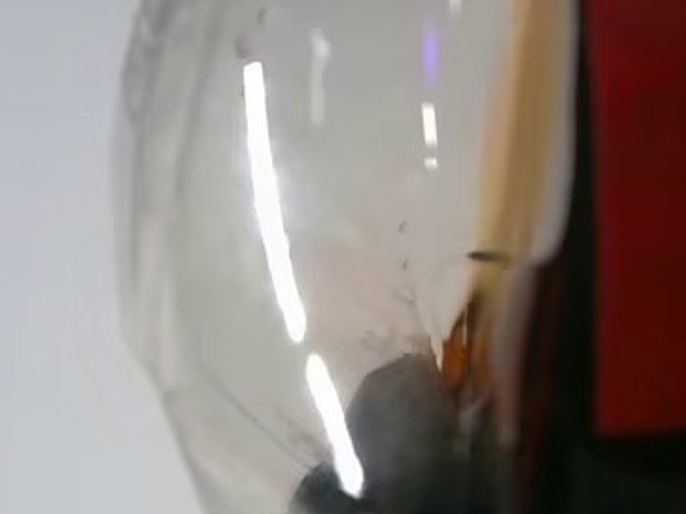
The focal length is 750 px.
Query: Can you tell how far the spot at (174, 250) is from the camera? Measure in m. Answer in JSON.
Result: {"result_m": 0.221}
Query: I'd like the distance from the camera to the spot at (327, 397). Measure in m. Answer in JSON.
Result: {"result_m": 0.212}
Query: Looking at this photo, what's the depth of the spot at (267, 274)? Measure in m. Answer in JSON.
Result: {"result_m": 0.219}
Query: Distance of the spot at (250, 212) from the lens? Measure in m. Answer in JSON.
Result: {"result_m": 0.223}
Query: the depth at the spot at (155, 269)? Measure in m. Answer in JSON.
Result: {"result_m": 0.222}
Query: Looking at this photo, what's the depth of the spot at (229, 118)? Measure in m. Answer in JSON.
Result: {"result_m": 0.228}
